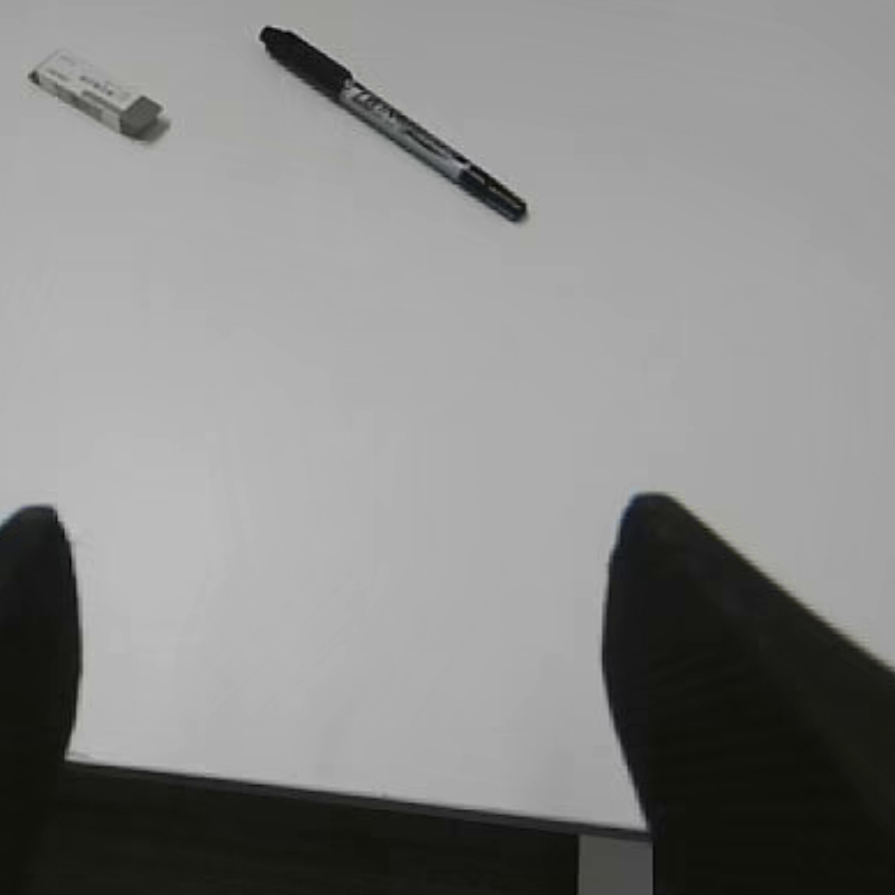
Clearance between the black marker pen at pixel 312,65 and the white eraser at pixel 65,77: 53 millimetres
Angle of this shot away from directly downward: 27°
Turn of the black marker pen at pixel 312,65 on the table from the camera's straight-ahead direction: 54°
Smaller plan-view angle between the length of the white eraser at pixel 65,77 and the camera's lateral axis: 35°
